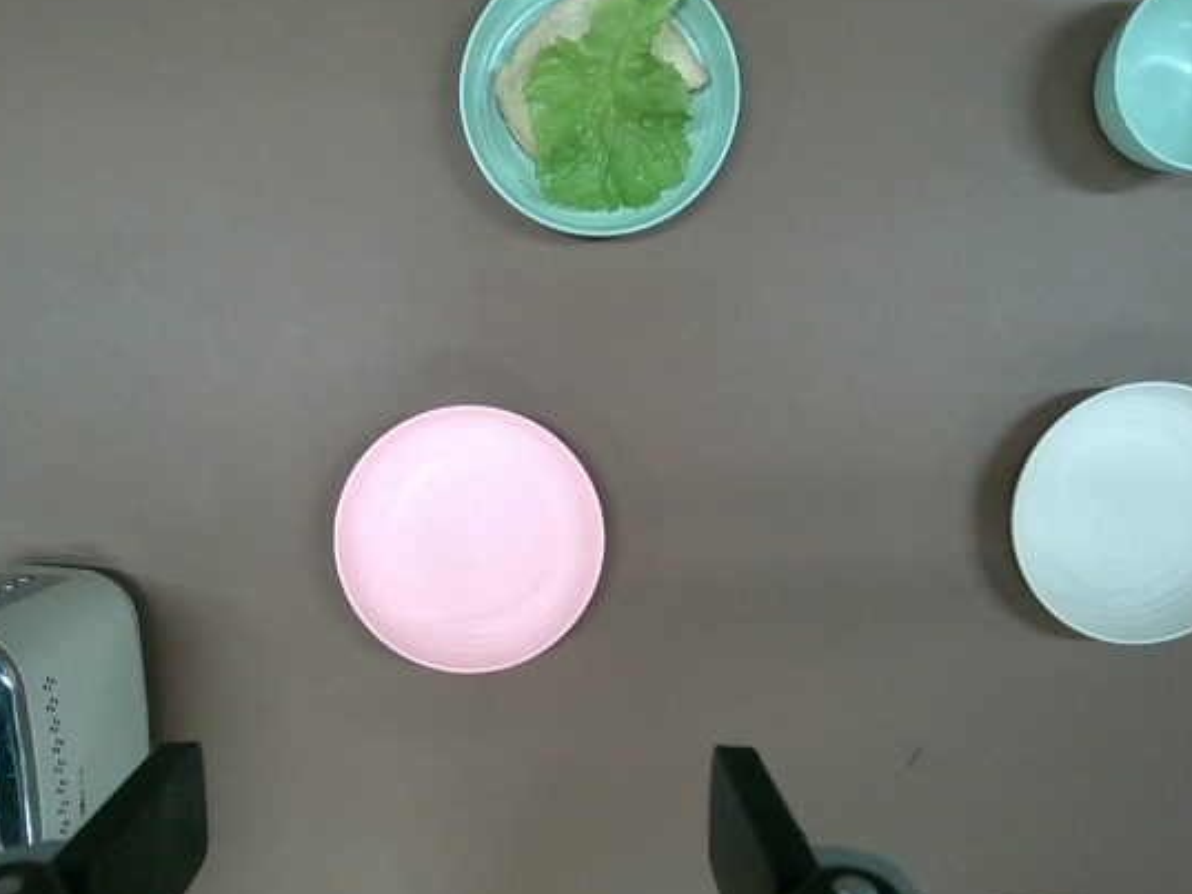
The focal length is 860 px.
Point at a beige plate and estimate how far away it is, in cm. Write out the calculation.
Pixel: (1119, 513)
Edges: (1112, 389), (1112, 642)
Apparent size = 642 - 389 = 253 px
Real size: about 18.8 cm
Distance = focal length * real size / apparent size = 860 * 18.8 / 253 = 63.9 cm
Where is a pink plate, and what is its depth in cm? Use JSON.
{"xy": [471, 537], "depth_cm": 65.0}
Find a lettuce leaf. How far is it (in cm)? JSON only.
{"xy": [613, 98], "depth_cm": 59.7}
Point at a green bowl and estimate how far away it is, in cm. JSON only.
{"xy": [1164, 69], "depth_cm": 61.1}
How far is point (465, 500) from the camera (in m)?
0.647
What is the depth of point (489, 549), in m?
0.650
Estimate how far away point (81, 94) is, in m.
0.625
